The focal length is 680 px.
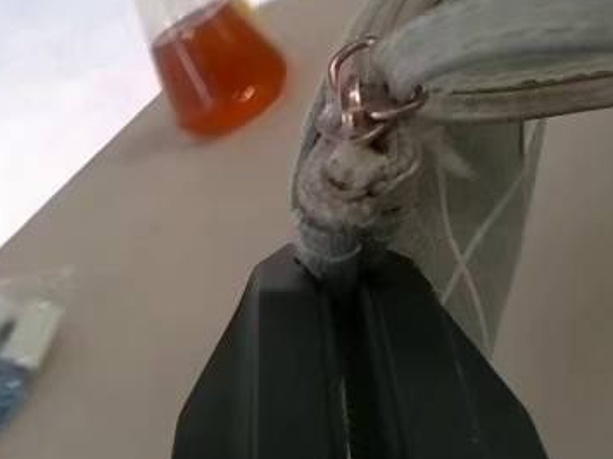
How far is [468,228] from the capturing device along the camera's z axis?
0.377 feet

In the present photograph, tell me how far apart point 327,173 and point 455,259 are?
43mm

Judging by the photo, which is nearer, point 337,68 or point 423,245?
point 337,68

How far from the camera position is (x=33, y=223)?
0.60 metres

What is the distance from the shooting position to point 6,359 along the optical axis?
36.4cm

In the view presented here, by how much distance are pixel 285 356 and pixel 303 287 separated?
0.033 ft

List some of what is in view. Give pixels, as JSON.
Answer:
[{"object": "metal zipper ring", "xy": [358, 106]}]

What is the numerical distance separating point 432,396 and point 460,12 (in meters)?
0.04

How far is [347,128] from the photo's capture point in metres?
0.07

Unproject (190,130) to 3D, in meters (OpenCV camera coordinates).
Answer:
(-0.094, -0.081, 0.550)

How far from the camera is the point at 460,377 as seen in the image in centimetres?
6.8

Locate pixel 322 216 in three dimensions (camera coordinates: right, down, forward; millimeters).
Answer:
(2, -1, 77)

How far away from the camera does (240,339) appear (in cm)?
7.1

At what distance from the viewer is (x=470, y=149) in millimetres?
108

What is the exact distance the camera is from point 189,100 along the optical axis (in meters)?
0.53

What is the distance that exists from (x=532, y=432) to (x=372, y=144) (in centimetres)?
3.3

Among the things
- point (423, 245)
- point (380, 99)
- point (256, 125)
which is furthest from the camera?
point (256, 125)
